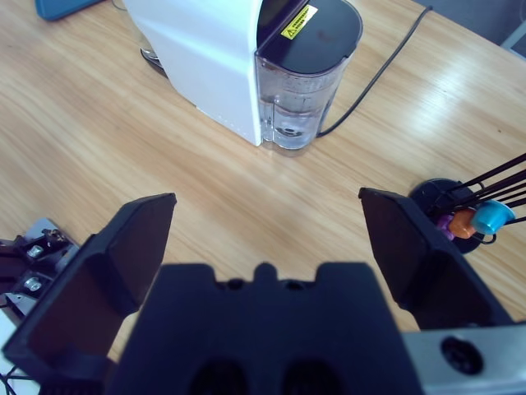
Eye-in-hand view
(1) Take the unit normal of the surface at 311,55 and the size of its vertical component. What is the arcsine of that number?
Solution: 89 deg
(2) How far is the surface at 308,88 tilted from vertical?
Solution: 2 deg
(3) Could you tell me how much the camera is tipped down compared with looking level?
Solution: 73 deg
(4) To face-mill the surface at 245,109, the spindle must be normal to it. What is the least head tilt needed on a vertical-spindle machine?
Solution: 89 deg
